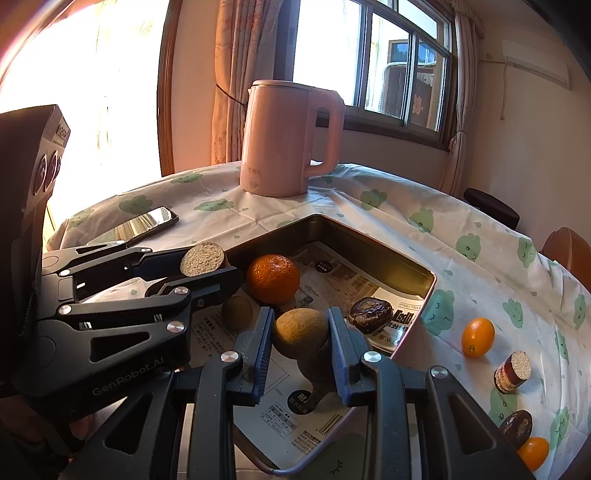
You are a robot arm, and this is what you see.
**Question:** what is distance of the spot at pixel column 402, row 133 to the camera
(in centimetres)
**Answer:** 138.7 cm.

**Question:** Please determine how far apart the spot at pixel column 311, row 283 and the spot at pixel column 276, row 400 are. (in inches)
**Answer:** 4.8 in.

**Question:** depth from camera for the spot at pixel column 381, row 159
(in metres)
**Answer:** 1.433 m.

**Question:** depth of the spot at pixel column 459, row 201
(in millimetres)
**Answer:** 329 mm.

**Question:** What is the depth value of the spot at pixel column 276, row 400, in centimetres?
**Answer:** 12.8 cm.

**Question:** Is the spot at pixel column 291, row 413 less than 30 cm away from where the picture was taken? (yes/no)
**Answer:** Yes.

